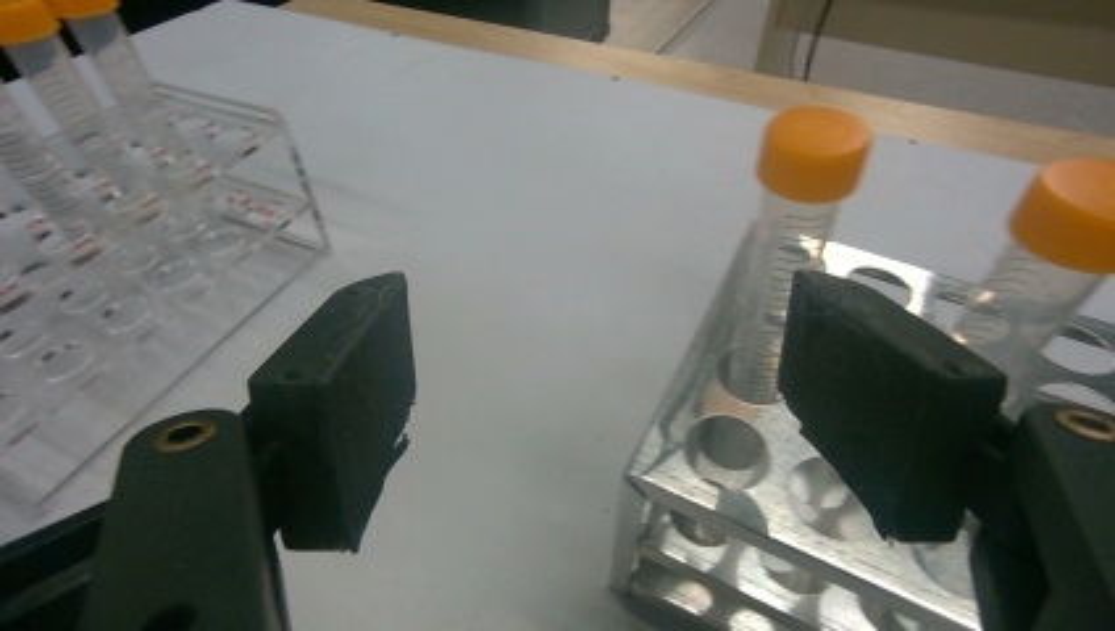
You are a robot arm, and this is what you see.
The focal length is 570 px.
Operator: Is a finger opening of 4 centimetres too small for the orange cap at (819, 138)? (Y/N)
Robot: N
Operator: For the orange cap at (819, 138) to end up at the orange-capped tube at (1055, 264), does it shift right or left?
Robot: right
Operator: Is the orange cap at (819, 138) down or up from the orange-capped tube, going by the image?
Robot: up
